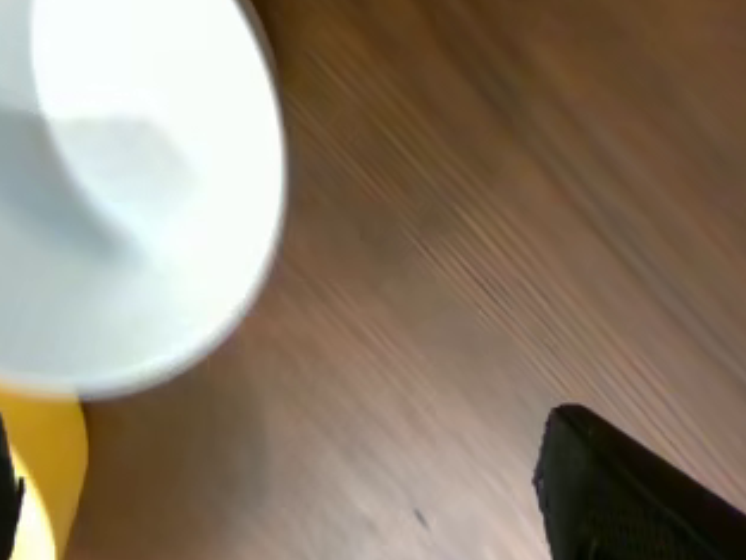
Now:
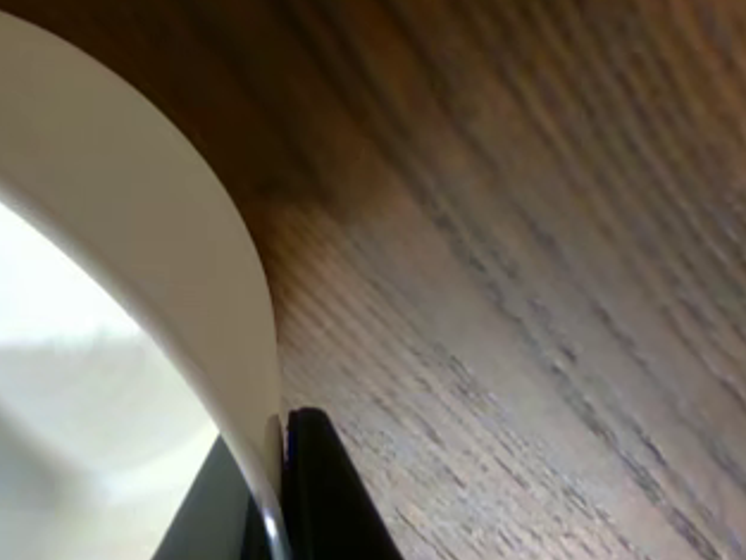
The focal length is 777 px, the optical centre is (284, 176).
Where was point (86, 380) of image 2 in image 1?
[179, 140]
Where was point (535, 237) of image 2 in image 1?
[461, 0]
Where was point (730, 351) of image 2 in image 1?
[578, 65]
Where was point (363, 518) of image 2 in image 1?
on the gripper
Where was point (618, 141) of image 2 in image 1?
out of view
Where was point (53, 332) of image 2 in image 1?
[159, 106]
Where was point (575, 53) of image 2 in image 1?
out of view
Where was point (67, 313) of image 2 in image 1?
[170, 89]
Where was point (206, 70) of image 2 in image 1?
out of view
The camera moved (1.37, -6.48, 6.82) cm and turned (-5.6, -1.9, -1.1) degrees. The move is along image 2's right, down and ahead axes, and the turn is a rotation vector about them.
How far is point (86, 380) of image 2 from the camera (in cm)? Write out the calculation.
In image 1: (179, 140)
Lens distortion: small
Without the rotation = (179, 140) rotated by (5.6, 1.9, 1.1) degrees = (206, 62)
Shift in y = 62 - 380 = -318 px
Pixels from centre = 62 - 176 = -114 px
Depth = (focal length * move down - pixels from centre * move ahead) / shift = (777 * (-6.48) - (-114) * 6.82) / (-318) = (-5034.96 - (-777.48)) / (-318) = -4257.48 / (-318) = 13.4 cm
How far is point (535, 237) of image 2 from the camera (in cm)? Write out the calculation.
In image 1: (461, 0)
Lens distortion: small
Without the rotation = (461, 0) rotated by (5.6, 1.9, 1.1) degrees = (498, -80)
Shift in y = -80 - 237 = -317 px
Pixels from centre = -80 - 176 = -256 px
Depth = (focal length * move down - pixels from centre * move ahead) / shift = (777 * (-6.48) - (-256) * 6.82) / (-317) = (-5034.96 - (-1745.92)) / (-317) = -3289.04 / (-317) = 10.4 cm
